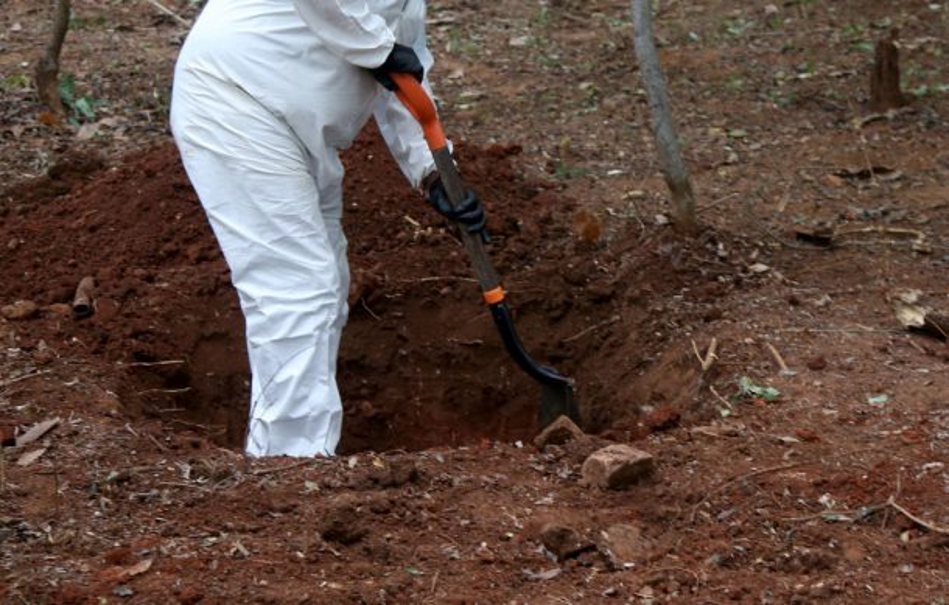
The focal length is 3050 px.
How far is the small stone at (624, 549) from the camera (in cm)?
781.6
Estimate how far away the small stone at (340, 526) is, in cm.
773.8
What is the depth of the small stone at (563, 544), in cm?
769.9
